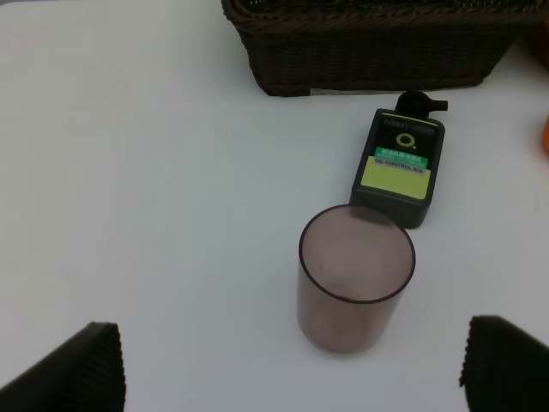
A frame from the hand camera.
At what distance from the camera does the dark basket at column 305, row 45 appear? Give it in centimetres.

47.4 centimetres.

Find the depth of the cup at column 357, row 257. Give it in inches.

14.2 inches.

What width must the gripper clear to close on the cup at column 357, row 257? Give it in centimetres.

6.3 centimetres.

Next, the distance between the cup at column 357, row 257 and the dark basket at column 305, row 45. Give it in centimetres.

21.6 centimetres.

